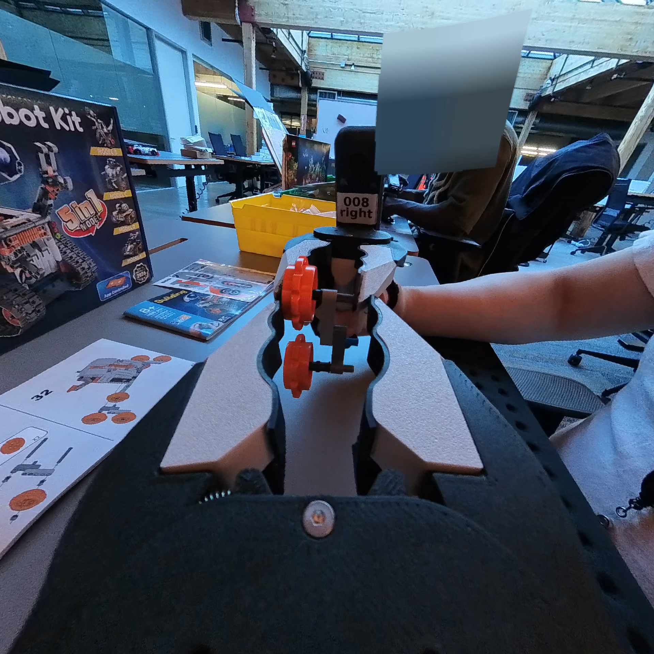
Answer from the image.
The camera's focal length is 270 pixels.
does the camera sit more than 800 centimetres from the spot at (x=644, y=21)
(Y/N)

N

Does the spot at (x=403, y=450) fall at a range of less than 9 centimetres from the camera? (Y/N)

Y

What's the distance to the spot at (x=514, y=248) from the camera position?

105.3 centimetres

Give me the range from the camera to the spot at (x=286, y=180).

108.1 centimetres

